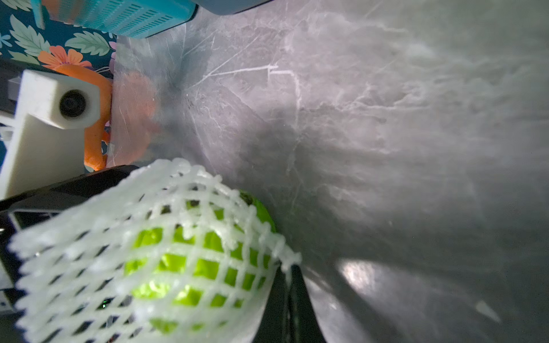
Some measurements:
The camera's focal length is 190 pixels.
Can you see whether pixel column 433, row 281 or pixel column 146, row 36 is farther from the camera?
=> pixel column 146, row 36
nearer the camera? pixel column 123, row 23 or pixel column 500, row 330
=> pixel column 500, row 330
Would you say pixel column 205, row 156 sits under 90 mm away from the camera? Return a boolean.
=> false
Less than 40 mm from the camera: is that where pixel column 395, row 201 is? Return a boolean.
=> false
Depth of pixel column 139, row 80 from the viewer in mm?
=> about 331 mm
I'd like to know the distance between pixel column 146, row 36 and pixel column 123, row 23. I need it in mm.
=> about 63 mm
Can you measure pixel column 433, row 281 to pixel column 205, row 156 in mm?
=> about 179 mm
